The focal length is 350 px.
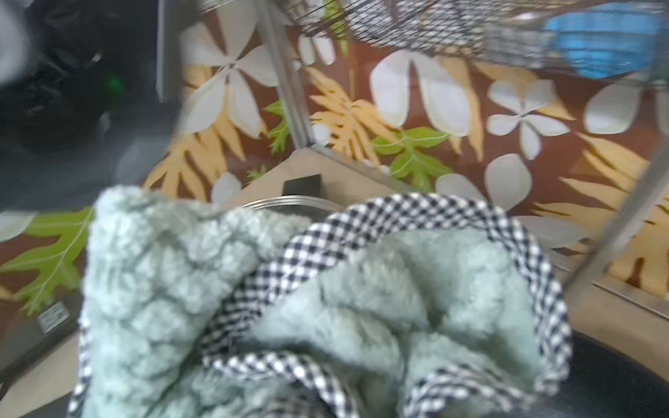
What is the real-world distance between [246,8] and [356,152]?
0.32 m

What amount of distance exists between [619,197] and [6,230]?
82.3cm

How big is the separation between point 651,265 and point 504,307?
1.503 ft

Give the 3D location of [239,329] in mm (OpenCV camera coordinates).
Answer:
(-19, 23, 71)

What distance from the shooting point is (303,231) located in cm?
7.3

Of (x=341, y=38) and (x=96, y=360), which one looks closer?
(x=96, y=360)

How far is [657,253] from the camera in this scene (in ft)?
1.23

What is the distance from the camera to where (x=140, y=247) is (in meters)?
0.06

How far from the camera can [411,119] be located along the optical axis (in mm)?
558

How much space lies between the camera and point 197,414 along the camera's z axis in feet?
0.22

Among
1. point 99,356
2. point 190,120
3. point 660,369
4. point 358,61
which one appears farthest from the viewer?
point 190,120

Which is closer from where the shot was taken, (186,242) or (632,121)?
(186,242)

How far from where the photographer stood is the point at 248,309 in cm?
7.1

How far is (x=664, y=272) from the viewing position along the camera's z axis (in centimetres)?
37.9

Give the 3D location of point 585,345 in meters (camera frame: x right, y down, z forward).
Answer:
(0.213, 0.108, 0.281)

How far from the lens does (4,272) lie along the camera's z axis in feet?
1.82

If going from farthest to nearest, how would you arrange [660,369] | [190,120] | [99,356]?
[190,120], [660,369], [99,356]

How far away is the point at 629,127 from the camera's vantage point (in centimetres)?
33.6

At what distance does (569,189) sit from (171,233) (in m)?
0.47

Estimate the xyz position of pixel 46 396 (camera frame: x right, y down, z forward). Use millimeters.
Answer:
(-381, 233, 473)

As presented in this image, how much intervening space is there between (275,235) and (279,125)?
0.75 metres

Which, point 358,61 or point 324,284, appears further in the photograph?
point 358,61

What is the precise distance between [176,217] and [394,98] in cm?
53.9
